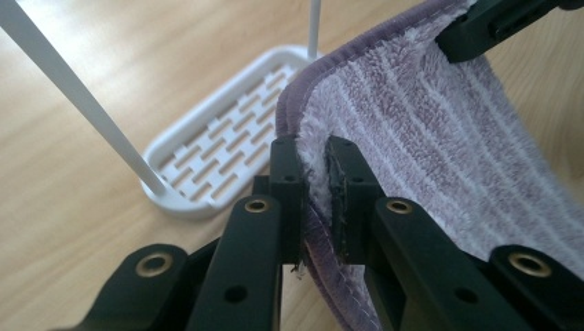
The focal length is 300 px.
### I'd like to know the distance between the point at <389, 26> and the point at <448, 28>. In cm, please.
roughly 2.4 cm

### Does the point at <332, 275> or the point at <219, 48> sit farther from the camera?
The point at <219, 48>, it's more distant.

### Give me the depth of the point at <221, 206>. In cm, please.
Approximately 18.9 cm.

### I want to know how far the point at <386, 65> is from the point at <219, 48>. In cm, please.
Estimated: 19.1 cm.

